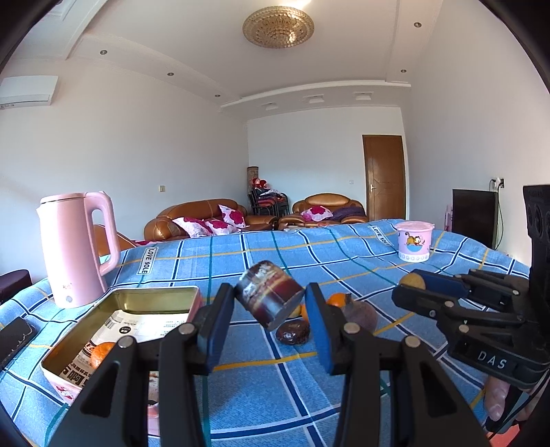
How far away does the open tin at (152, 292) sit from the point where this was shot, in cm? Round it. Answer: 27
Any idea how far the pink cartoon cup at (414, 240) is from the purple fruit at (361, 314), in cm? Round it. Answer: 32
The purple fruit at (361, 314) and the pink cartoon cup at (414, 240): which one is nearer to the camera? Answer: purple fruit
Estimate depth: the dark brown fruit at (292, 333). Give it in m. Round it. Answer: 0.21
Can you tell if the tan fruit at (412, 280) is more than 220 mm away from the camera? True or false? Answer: false
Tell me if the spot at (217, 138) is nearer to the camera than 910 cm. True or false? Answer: true
